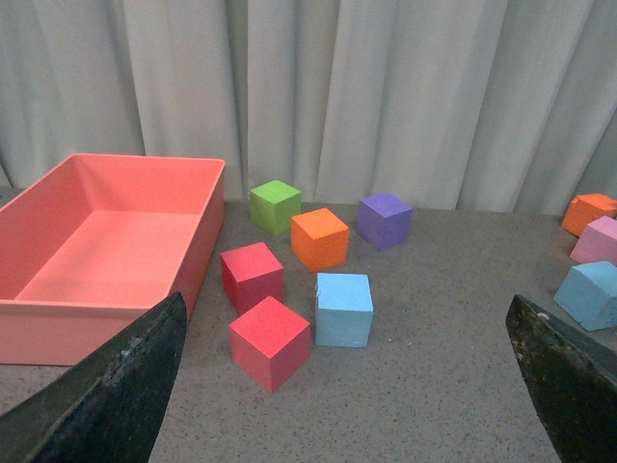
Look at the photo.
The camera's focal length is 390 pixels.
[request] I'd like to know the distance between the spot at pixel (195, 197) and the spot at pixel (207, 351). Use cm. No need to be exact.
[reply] Straight line: 30 cm.
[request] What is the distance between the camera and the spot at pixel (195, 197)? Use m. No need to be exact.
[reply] That's 0.65 m.
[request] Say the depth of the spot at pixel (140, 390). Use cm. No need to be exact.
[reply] I'd estimate 8 cm.
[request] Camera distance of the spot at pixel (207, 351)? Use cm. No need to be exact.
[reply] Somewhere near 43 cm.
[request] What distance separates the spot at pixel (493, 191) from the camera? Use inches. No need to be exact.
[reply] The camera is 28 in from the spot at pixel (493, 191).
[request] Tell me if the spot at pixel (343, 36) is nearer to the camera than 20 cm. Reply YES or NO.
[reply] NO
